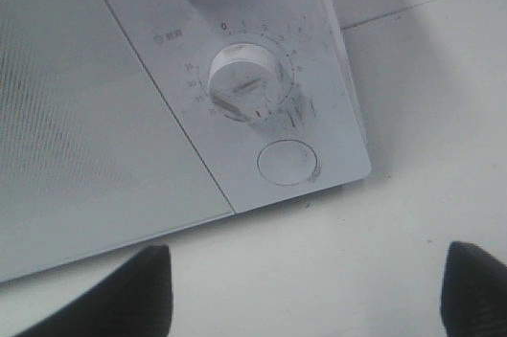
Width-wise, the round button @ [288, 161] comes in at 1.4 inches.
Measured from the camera, the round button @ [288, 161] is 11.2 inches away.
